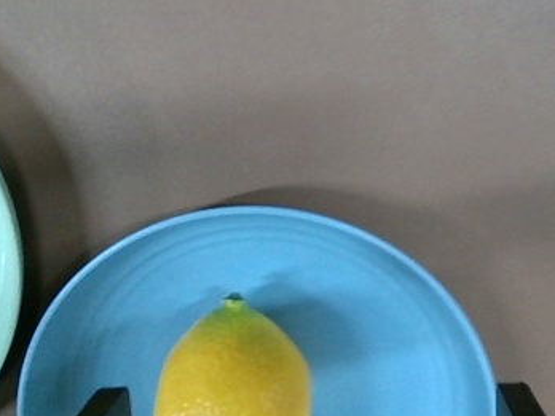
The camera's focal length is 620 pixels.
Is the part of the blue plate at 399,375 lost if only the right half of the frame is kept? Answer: No.
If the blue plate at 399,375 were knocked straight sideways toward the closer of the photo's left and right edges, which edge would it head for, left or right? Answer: Right.
